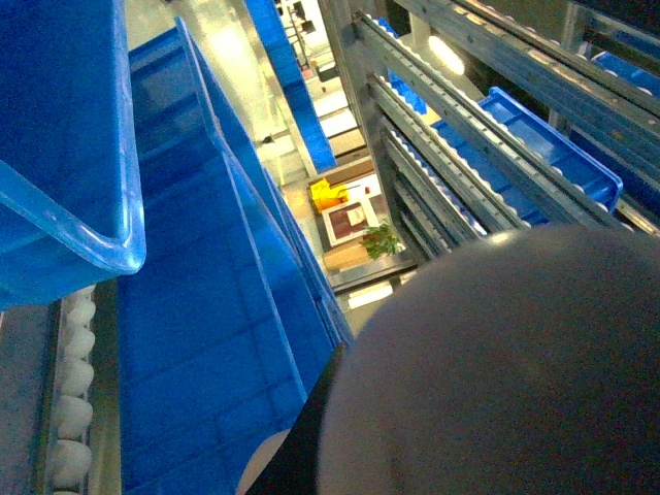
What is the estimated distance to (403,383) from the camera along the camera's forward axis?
6.9 cm

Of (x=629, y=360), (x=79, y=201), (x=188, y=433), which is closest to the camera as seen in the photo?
(x=629, y=360)

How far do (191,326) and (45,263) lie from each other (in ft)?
0.918

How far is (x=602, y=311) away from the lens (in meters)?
0.062

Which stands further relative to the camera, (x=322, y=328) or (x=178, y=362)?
(x=322, y=328)

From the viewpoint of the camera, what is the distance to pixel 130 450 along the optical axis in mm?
349

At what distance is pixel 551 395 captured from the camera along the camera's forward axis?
0.186 feet

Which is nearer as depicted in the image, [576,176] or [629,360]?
[629,360]

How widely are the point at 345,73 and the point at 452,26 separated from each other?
45.2cm

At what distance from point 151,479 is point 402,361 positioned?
0.344 metres

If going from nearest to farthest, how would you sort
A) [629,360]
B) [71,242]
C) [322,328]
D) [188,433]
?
[629,360], [71,242], [188,433], [322,328]

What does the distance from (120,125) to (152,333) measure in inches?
10.38

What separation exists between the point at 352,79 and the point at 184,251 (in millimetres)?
609

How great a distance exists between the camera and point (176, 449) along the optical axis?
0.339 meters

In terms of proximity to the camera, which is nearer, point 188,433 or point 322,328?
point 188,433

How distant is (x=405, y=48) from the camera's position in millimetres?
895

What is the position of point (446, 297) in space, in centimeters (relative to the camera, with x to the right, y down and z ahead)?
(1.9, 0.6, 7.3)

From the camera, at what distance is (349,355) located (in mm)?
83

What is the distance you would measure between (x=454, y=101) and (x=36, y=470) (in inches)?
25.25

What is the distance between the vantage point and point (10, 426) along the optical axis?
262 mm

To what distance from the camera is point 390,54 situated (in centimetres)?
76.7

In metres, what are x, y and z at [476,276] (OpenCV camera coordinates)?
(0.024, 0.002, 0.072)

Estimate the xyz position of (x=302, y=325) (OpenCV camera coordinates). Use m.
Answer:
(-0.067, 0.110, 0.731)
